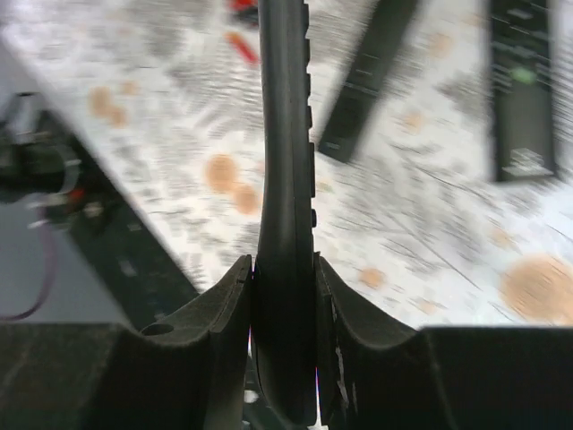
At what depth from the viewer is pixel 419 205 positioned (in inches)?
10.96

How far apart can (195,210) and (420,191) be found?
0.759 ft

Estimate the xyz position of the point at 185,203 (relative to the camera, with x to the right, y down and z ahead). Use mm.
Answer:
(-112, -17, 389)

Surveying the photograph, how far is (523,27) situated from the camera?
0.751 feet

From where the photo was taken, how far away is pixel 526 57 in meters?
0.229

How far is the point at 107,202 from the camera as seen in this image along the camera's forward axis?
1.462 feet

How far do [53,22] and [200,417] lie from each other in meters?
0.607

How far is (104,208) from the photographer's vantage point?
449mm

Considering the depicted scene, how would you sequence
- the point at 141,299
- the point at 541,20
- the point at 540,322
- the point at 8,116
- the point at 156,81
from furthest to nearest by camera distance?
the point at 8,116 → the point at 141,299 → the point at 156,81 → the point at 540,322 → the point at 541,20

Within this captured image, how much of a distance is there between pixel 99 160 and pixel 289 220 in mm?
424

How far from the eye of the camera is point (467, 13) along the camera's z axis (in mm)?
255

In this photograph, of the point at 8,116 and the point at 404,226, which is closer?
the point at 404,226

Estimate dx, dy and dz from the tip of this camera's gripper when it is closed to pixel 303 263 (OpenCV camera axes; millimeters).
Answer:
(7, -5, -34)

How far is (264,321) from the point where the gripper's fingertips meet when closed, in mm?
36

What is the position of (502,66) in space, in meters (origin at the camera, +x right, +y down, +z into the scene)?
(0.147, -0.103, 0.236)

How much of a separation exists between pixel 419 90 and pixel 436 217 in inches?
3.95

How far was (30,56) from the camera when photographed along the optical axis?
0.513 meters

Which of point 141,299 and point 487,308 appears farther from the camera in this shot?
point 141,299

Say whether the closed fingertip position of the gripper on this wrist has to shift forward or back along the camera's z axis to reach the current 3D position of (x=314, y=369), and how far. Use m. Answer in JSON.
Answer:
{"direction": "back", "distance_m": 0.036}

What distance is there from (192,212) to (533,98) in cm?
31.7

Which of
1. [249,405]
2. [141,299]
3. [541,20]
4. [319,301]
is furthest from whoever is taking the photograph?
[141,299]

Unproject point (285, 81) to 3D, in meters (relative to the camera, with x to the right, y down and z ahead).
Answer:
(-0.001, -0.043, 0.110)

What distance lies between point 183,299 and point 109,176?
18.8cm

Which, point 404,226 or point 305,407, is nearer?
point 305,407

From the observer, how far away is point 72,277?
1.633ft

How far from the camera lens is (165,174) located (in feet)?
1.316

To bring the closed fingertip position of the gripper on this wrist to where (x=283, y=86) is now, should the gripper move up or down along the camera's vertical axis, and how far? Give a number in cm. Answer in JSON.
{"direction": "up", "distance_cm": 6.1}
